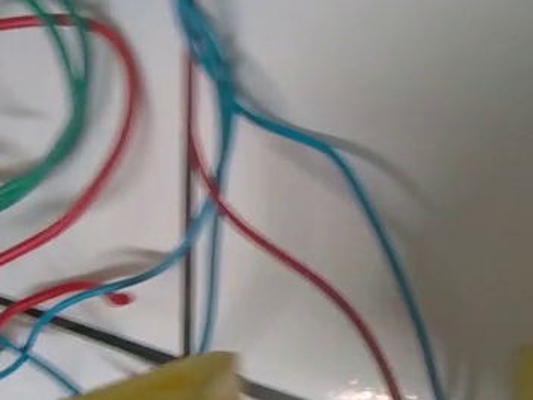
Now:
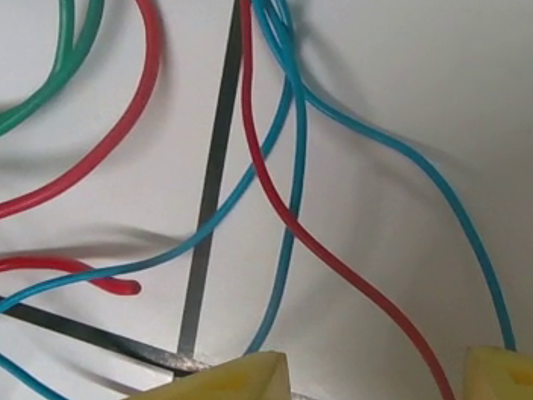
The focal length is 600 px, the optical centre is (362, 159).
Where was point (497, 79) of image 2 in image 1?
[391, 64]
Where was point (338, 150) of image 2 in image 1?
[272, 156]
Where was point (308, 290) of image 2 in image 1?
[266, 288]
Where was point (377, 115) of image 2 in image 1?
[299, 117]
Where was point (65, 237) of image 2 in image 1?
[94, 261]
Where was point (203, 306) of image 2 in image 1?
[192, 311]
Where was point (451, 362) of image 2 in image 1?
[389, 348]
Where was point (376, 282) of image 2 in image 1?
[317, 275]
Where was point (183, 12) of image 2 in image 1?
[150, 55]
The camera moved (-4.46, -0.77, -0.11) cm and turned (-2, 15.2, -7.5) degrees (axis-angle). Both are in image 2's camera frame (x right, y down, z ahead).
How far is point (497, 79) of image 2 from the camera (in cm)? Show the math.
Match in image 1: (391, 64)
Lens distortion: small
Without the rotation = (391, 64) rotated by (2, -15.2, 7.5) degrees = (244, 34)
Shift in x = 244 - 497 = -253 px
Pixels from centre = 244 - 362 = -118 px
Depth = (focal length × move right - pixels from centre × move ahead) / shift = (600 × (-4.46) - (-118) × (-0.11)) / (-253) = (-2676 - 12.98) / (-253) = -2688.98 / (-253) = 10.6 cm
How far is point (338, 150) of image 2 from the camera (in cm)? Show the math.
Match in image 1: (272, 156)
Lens distortion: small
Without the rotation = (272, 156) rotated by (2, -15.2, 7.5) degrees = (101, 110)
Shift in x = 101 - 338 = -237 px
Pixels from centre = 101 - 362 = -261 px
Depth = (focal length × move right - pixels from centre × move ahead) / shift = (600 × (-4.46) - (-261) × (-0.11)) / (-237) = (-2676 - 28.71) / (-237) = -2704.71 / (-237) = 11.4 cm
